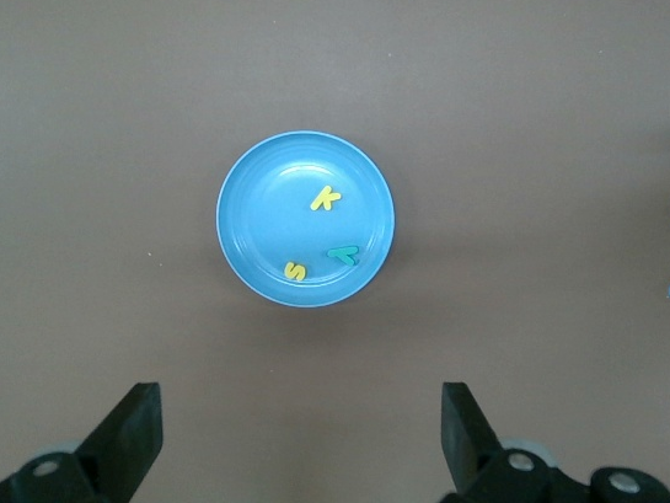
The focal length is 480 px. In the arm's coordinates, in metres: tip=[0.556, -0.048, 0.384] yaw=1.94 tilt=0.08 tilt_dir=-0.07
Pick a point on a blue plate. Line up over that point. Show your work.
Blue plate: pixel (306, 213)
Going straight down, the gripper lands at: (336, 212)
Offset right in the picture ≈ -0.033 m
Offset up in the picture ≈ 0.000 m
Picture right, in the arm's axes = (cos(yaw), sin(yaw)) = (cos(1.94), sin(1.94)) = (-0.361, 0.933)
Picture up, in the arm's axes = (-sin(yaw), cos(yaw)) = (-0.933, -0.361)
Move = offset right · picture right + offset up · picture up = -0.033 · (-0.361, 0.933) + 0.000 · (-0.933, -0.361) = (0.012, -0.031) m
Target = tip + move = (0.556, -0.048) + (0.012, -0.031) = (0.568, -0.079) m
Distance to move = √(0.012² + (-0.031)²) = 0.033 m
Already lined up (within 0.02 m)? 0.033 ≥ 0.02, so no
